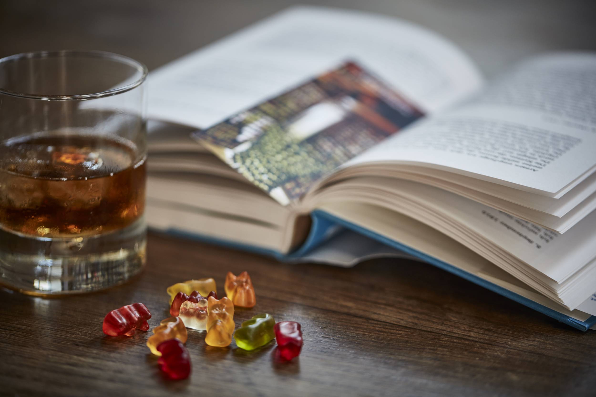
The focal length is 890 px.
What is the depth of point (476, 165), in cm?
41.6
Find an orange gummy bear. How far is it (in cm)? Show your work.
Position in the image: (219, 322)
Endpoints: (218, 346), (220, 299)
Size in pixels = sqrt((220 - 218)^2 + (346 - 299)^2) = 47 px
Physical size ≈ 2.1 cm
Depth = focal length * physical size / size in pixels = 890 * 2.1 / 47 = 39.8 cm
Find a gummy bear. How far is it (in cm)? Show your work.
Position in the image: (192, 287)
Endpoints: (167, 291), (214, 284)
Size in pixels = sqrt((214 - 167)^2 + (291 - 284)^2) = 48 px
Physical size ≈ 2.2 cm
Depth = focal length * physical size / size in pixels = 890 * 2.2 / 48 = 40.8 cm
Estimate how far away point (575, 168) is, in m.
0.411
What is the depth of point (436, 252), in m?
0.433
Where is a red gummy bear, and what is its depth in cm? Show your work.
Position in the image: (126, 320)
Endpoints: (102, 328), (150, 313)
Size in pixels = sqrt((150 - 102)^2 + (328 - 313)^2) = 50 px
Physical size ≈ 2.2 cm
Depth = focal length * physical size / size in pixels = 890 * 2.2 / 50 = 39.2 cm
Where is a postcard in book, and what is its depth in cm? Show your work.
Position in the image: (310, 130)
Endpoints: (224, 160), (403, 97)
Size in pixels = sqrt((403 - 224)^2 + (160 - 97)^2) = 190 px
Physical size ≈ 10.6 cm
Depth = focal length * physical size / size in pixels = 890 * 10.6 / 190 = 49.7 cm
